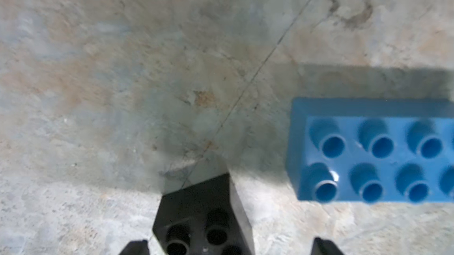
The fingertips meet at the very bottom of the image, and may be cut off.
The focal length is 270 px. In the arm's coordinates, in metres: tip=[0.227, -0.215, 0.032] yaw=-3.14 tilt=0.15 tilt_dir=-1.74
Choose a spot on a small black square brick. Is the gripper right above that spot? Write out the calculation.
Small black square brick: at (204, 230)
Where the gripper would land: (228, 248)
Gap right in the picture ≈ -0.009 m
Gap up in the picture ≈ 0.005 m
Picture right, in the arm's axes = (cos(yaw), sin(yaw)) = (cos(-3.14), sin(-3.14)) = (-1.000, -0.002)
Picture up, in the arm's axes = (-sin(yaw), cos(yaw)) = (0.002, -1.000)
Move = gap right × picture right + gap up × picture up = -0.009 × (-1.000, -0.002) + 0.005 × (0.002, -1.000) = (0.009, -0.005) m
Goal = tip + move = (0.227, -0.215) + (0.009, -0.005) = (0.236, -0.220) m
Length of the move = √(0.009² + (-0.005)²) = 0.010 m
Lined up (within 0.02 m)? 0.010 < 0.02, so yes
